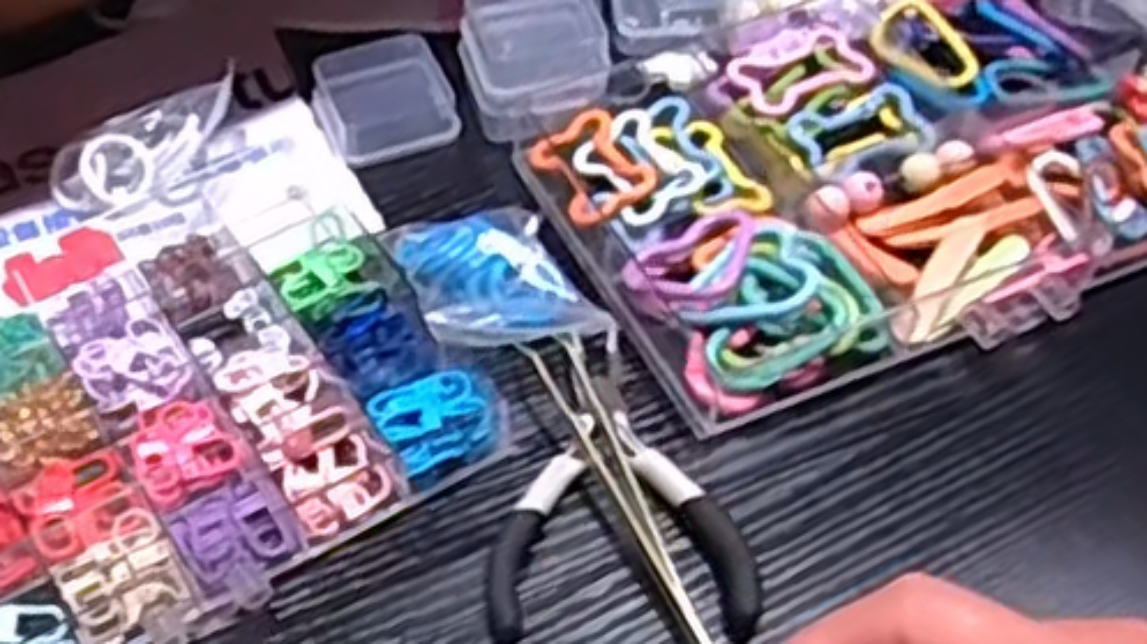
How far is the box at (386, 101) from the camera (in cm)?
50.6
